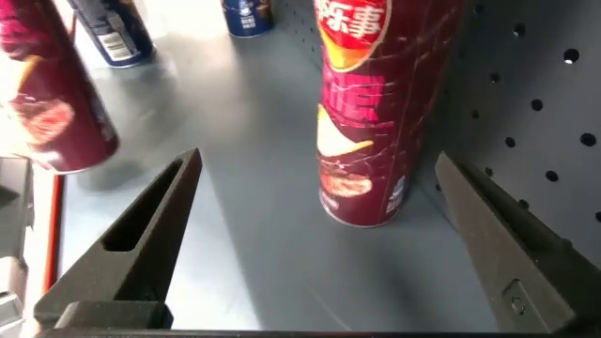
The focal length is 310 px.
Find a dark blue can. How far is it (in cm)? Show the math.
Location: (249, 18)
Opposite edges: (225, 18), (272, 18)
Size in pixels = 272 - 225 = 47 px
Actual size ~ 6.4 cm
Distance = focal length * actual size / size in pixels = 310 * 6.4 / 47 = 42.2 cm
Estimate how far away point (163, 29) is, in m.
0.462
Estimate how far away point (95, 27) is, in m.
0.357
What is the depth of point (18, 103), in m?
0.207
